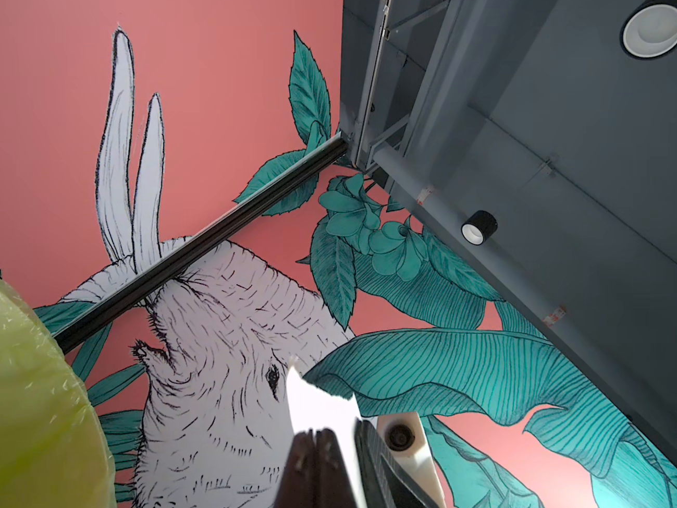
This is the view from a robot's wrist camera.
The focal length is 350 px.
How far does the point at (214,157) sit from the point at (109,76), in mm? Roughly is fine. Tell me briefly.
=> About 242 mm, straight-line.
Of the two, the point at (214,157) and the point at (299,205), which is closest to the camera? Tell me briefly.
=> The point at (214,157) is closer to the camera.
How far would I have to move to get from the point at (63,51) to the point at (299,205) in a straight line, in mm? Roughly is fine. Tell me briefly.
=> My estimate is 546 mm.
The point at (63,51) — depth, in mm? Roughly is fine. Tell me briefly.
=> Its depth is about 370 mm.
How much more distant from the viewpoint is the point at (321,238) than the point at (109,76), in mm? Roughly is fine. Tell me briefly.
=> Just about 400 mm.
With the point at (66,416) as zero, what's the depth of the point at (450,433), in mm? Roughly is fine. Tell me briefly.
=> Around 335 mm deeper.
